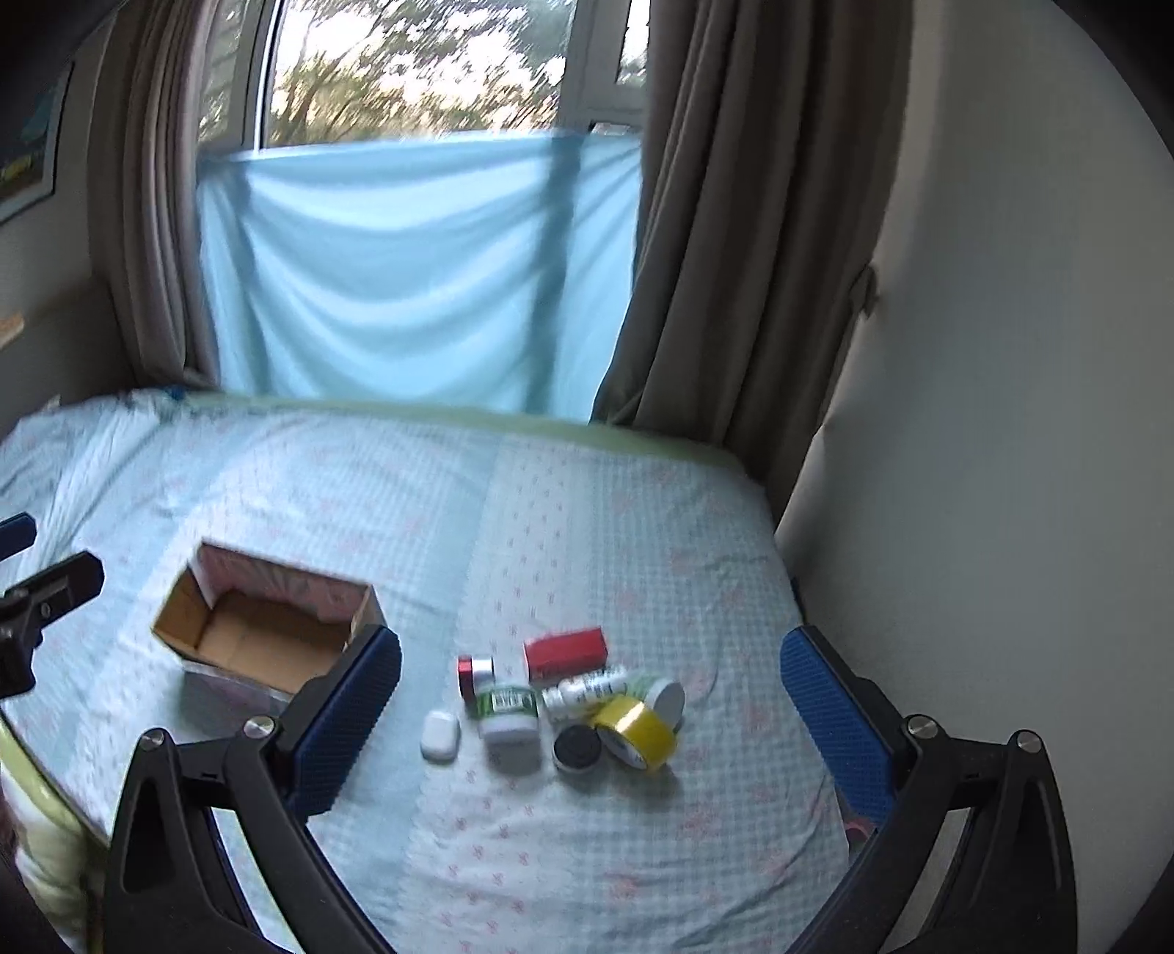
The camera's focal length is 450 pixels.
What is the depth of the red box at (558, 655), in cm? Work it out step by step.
Physical size ≈ 10.0 cm
Edge pixels: (526, 662), (607, 647)
Size in pixels = √((607 − 526)² + (662 − 647)²) = 82 px
Distance from the camera = focal length × physical size ÷ size in pixels = 450 × 10.0 ÷ 82 = 54.9 cm
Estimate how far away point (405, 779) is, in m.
0.404
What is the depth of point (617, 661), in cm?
55.4
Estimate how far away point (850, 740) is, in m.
0.073
